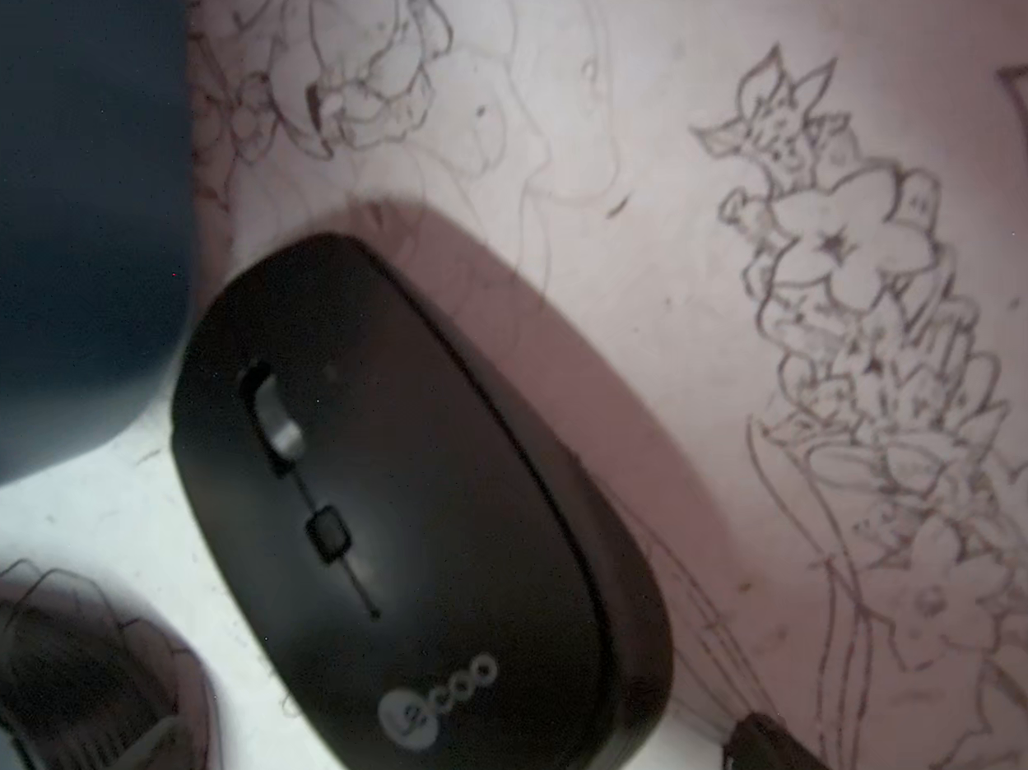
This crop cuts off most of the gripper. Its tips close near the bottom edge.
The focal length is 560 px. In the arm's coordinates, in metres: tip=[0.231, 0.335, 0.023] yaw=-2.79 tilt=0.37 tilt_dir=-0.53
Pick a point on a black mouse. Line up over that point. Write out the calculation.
Black mouse: pixel (434, 566)
Where the gripper would land: (464, 753)
Offset right in the image: about -0.001 m
Offset up in the image: about 0.038 m
Image right, in the arm's axes = (cos(yaw), sin(yaw)) = (cos(-2.79), sin(-2.79)) = (-0.939, -0.344)
Image up, in the arm's axes = (-sin(yaw), cos(yaw)) = (0.344, -0.939)
Move = offset right * image right + offset up * image up = -0.001 * (-0.939, -0.344) + 0.038 * (0.344, -0.939) = (0.014, -0.035) m
Target = tip + move = (0.231, 0.335) + (0.014, -0.035) = (0.245, 0.300) m
Distance to move = sqrt(0.014^2 + (-0.035)^2) = 0.038 m
Lined up before the move (within 0.02 m)? 0.038 >= 0.02, so no
